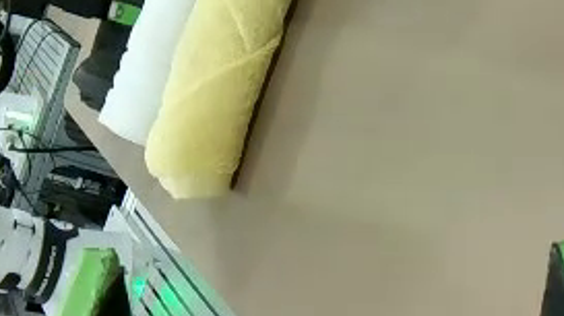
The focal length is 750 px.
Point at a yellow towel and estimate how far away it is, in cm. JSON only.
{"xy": [234, 27], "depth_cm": 59.0}
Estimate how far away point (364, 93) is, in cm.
50.8
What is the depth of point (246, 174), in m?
0.60
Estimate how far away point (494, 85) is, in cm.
41.0
